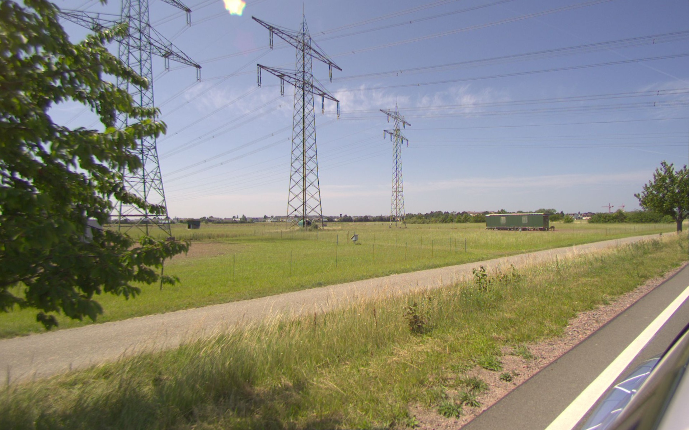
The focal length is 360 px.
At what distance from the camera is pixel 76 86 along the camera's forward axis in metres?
2.69

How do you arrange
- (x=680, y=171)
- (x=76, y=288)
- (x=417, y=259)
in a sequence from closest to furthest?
(x=76, y=288), (x=417, y=259), (x=680, y=171)

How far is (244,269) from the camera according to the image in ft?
55.3

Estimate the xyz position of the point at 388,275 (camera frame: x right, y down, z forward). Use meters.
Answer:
(2.11, 2.67, 15.32)

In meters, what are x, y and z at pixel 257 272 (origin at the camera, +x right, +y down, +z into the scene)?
(-3.63, 2.65, 15.76)

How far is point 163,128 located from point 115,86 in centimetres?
49

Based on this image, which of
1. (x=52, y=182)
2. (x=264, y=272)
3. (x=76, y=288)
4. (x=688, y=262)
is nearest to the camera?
(x=52, y=182)

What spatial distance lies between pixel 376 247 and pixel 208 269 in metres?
14.5

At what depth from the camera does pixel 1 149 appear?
2458 millimetres

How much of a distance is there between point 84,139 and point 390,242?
3404 centimetres

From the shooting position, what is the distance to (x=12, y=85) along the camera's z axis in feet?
10.0

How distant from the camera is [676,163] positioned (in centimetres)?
3286

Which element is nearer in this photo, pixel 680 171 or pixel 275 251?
pixel 275 251

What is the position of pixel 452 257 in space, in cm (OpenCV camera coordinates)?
(669, 268, 2122)

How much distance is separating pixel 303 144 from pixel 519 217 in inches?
1837

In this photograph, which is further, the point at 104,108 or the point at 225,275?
the point at 225,275

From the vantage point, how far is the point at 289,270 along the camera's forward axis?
53.3 feet

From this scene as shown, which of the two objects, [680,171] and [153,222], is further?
[153,222]

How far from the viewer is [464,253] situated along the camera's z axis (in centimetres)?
2369

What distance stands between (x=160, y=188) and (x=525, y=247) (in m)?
39.4

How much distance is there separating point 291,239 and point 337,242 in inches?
328

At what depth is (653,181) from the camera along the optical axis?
33635 mm

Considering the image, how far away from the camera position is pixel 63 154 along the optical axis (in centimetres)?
239
